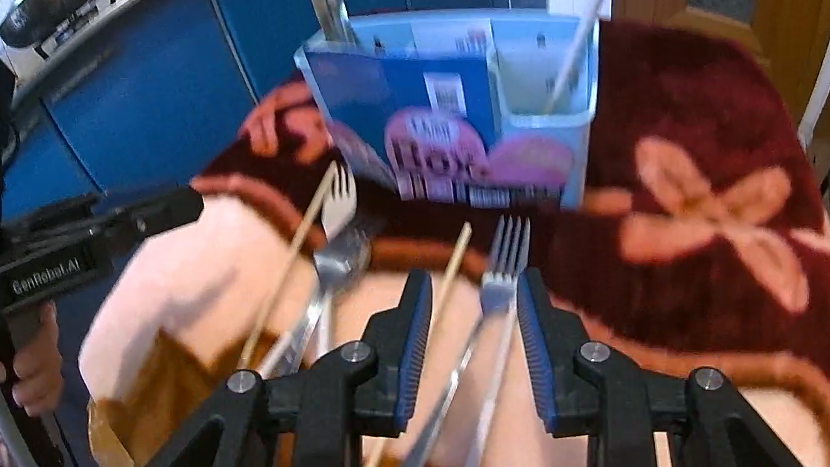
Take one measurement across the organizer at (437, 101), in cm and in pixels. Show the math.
Real size: about 13.0 cm
Edge pixels: (446, 11), (446, 202)
Size in pixels = 202 - 11 = 191 px
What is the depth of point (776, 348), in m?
0.153
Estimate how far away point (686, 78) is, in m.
0.343
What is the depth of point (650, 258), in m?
0.213
